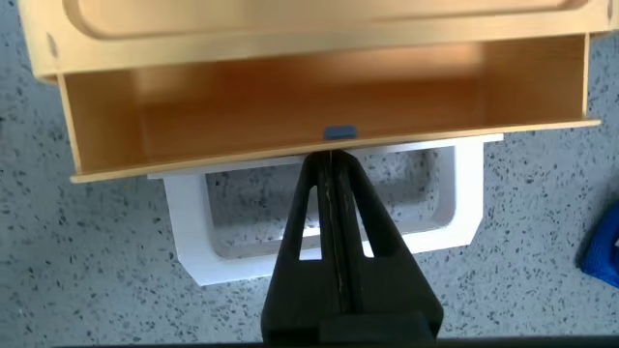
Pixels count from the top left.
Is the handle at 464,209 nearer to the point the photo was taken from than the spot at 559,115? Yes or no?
No
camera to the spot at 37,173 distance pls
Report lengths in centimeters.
16.2 cm
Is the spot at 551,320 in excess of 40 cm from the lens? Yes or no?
No
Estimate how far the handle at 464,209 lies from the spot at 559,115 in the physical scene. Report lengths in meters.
0.056 m
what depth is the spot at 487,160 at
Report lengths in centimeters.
19.6 cm
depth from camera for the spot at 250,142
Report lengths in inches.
5.6 in
